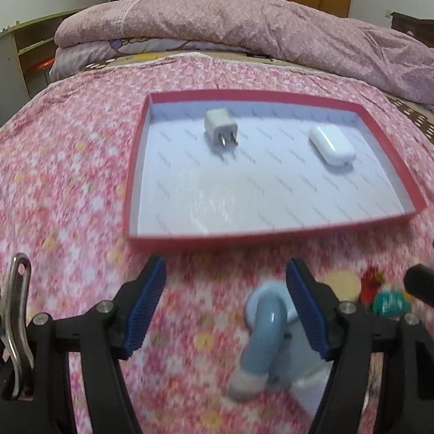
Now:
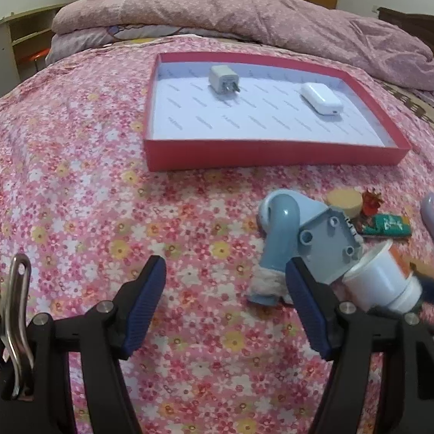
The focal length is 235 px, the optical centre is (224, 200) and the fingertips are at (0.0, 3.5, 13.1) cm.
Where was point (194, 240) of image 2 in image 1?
[179, 332]
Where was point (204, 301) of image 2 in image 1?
[187, 387]
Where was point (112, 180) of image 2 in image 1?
[98, 261]
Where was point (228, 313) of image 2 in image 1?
[208, 398]
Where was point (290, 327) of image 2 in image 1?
[265, 412]
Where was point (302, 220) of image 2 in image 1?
[290, 319]
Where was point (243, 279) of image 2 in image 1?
[224, 371]
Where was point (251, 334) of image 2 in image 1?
[228, 415]
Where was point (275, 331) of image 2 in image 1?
[250, 415]
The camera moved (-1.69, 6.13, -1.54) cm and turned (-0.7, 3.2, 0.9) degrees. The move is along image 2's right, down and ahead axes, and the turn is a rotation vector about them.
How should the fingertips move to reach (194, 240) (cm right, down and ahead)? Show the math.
Match in image 1: (179, 332)
Lens distortion: too large to triangulate
Depth by eye: about 15.4 cm
Right of the camera = (x - centre x) * depth / focal length = (194 - 224) * 15.4 / 235 = -2.0 cm
Down from the camera = (y - centre y) * depth / focal length = (240 - 200) * 15.4 / 235 = 2.6 cm
Offset = (right, down, depth) - fingertips = (-2.0, 2.6, 15.4) - (0.0, 3.5, 13.1) = (-2.0, -0.9, 2.3) cm
Between the fingers? no
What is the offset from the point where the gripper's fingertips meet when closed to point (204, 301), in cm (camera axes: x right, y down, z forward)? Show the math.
Match in image 1: (187, 387)
Lens distortion: too large to triangulate
Depth by eye: about 13.3 cm
Right of the camera: about -1.2 cm
Down from the camera: about 6.1 cm
Offset = (right, down, depth) - fingertips = (-1.2, 6.1, 13.3) - (0.0, 3.5, 13.1) = (-1.2, 2.6, 0.2) cm
Between the fingers? no
